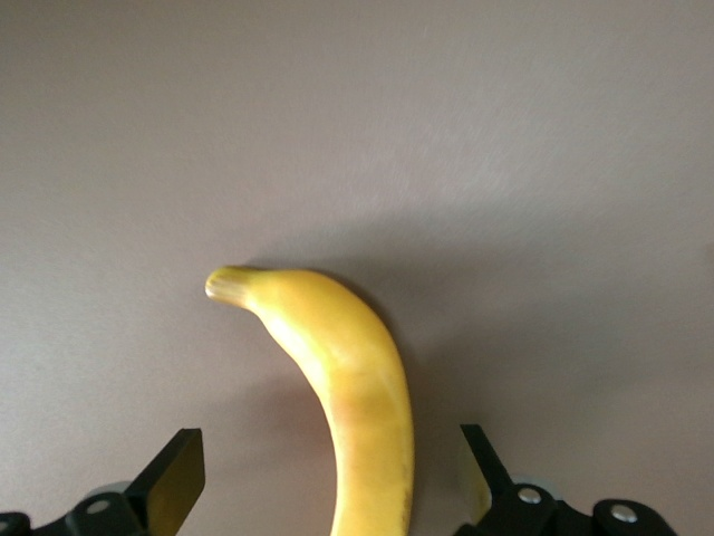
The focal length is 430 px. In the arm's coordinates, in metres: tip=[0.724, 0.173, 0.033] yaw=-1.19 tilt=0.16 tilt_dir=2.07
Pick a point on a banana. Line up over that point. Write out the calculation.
Banana: pixel (347, 391)
Where the gripper would land: (340, 421)
Gap right in the image ≈ 0.003 m
Gap up in the image ≈ 0.013 m
Image right, in the arm's axes = (cos(yaw), sin(yaw)) = (cos(-1.19), sin(-1.19)) = (0.372, -0.928)
Image up, in the arm's axes = (-sin(yaw), cos(yaw)) = (0.928, 0.372)
Move = gap right × image right + gap up × image up = 0.003 × (0.372, -0.928) + 0.013 × (0.928, 0.372) = (0.013, 0.002) m
Goal = tip + move = (0.724, 0.173) + (0.013, 0.002) = (0.737, 0.175) m
Length of the move = √(0.013² + 0.002²) = 0.013 m
Lined up already (within 0.02 m)? 0.013 < 0.02, so yes
